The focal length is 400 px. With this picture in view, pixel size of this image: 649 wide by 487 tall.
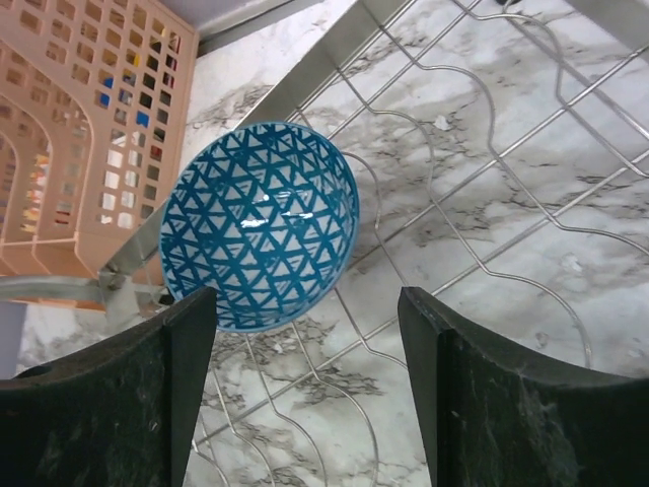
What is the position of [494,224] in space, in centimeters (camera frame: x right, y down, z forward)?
(10.3, -1.3, 24.3)

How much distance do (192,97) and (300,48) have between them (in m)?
0.146

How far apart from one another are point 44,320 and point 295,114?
0.475m

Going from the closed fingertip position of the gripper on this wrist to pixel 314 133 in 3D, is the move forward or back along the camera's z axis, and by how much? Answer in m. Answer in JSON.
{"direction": "forward", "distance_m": 0.063}

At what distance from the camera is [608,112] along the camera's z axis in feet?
0.723

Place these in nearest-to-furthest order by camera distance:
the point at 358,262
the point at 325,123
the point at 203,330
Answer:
the point at 203,330, the point at 358,262, the point at 325,123

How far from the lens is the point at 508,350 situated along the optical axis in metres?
0.086

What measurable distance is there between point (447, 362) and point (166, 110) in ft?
1.349

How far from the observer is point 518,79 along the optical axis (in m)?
0.250

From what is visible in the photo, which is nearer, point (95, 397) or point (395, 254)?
point (95, 397)

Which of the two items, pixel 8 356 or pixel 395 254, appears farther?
pixel 8 356

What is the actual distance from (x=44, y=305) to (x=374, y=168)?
0.501m

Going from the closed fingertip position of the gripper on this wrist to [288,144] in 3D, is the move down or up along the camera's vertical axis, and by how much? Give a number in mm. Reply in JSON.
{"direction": "up", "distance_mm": 76}

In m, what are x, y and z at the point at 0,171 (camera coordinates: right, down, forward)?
(-0.387, -0.087, 0.468)

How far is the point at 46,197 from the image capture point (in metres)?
0.389

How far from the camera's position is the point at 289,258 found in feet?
0.822

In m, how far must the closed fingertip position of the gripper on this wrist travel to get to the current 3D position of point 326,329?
0.151

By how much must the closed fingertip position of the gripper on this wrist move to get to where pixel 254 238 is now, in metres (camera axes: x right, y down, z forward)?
(-0.040, -0.022, 0.110)

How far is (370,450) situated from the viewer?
0.259 metres

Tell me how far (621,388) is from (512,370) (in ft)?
0.094

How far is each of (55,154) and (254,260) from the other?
28.7cm

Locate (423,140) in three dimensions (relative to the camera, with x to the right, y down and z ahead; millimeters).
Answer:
(68, -73, 278)

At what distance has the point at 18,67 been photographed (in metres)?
0.375

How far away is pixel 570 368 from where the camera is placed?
0.074m

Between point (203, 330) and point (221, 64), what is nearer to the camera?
point (203, 330)

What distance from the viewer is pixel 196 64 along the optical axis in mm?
444

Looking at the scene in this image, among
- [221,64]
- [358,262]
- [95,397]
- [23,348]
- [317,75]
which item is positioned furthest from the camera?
[23,348]
